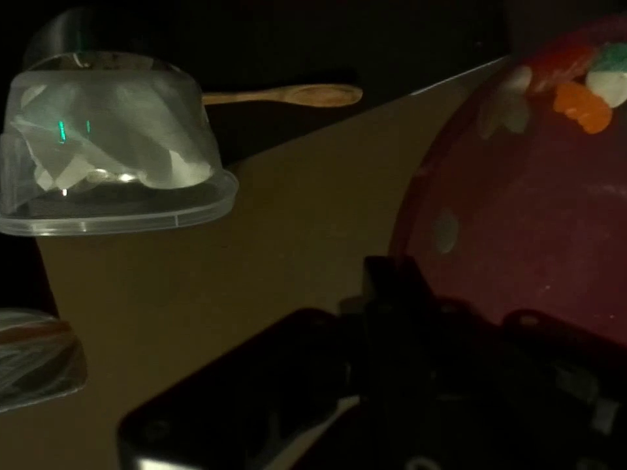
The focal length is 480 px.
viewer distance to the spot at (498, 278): 7.4 in.
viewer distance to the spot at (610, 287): 7.9 in.
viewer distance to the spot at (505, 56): 20.1 in.
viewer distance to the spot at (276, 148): 25.3 in.
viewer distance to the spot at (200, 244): 27.4 in.
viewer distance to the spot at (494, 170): 6.8 in.
